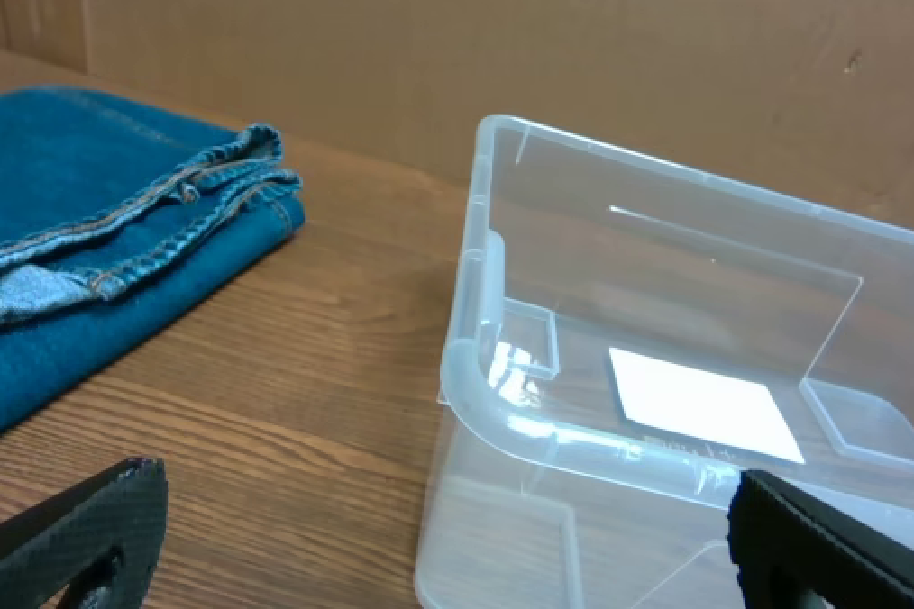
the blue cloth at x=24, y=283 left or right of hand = left
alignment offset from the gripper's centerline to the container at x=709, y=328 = right 19.6cm and down 14.8cm
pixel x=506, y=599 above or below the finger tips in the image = below
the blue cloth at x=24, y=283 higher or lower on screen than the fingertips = higher
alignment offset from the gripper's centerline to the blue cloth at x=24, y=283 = left 19.4cm and down 4.4cm
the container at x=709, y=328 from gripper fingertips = 39.3cm
